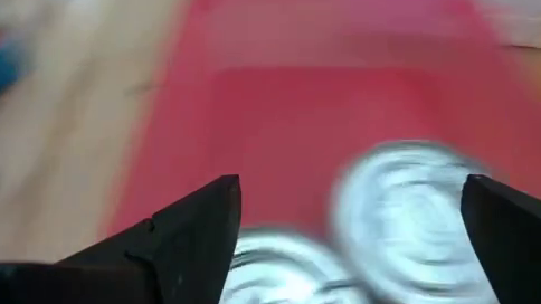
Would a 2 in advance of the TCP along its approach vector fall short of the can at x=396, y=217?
no

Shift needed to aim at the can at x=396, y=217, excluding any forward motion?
right: 1.0 in, down: 1.5 in

